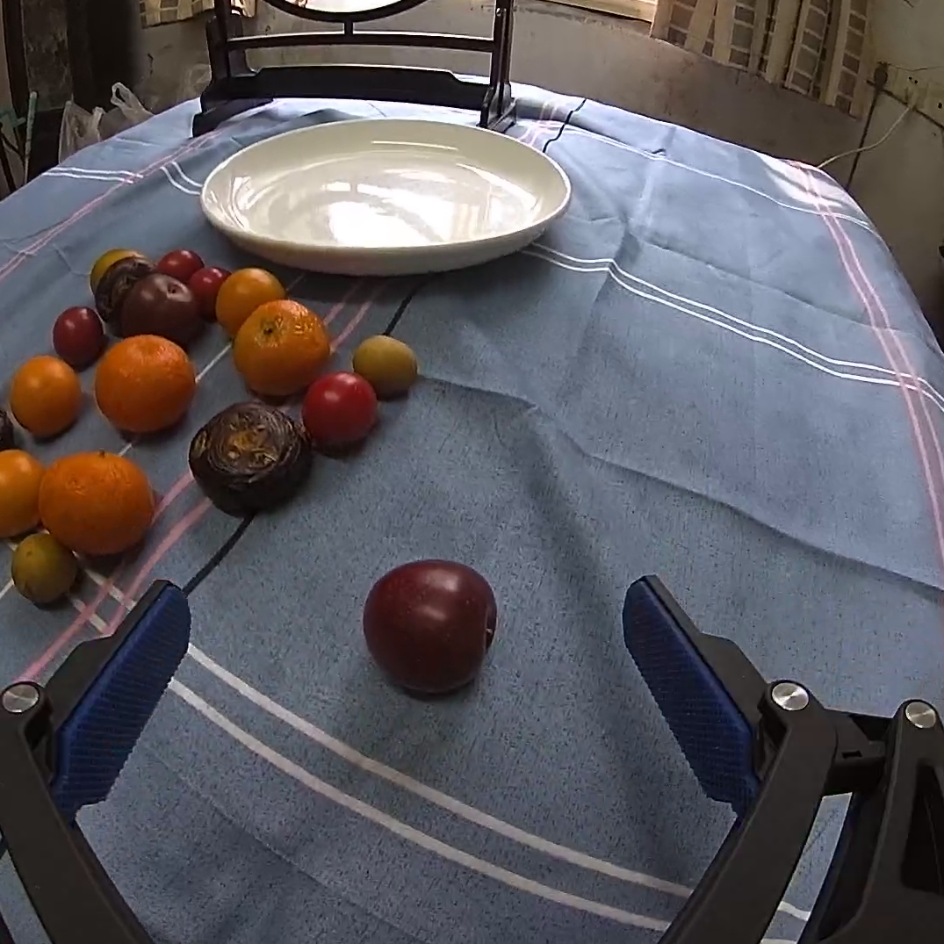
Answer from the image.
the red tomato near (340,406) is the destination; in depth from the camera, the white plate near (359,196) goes closer
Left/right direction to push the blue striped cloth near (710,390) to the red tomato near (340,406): left.
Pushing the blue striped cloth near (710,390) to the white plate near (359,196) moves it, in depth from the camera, farther
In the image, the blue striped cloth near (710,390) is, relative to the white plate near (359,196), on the right.
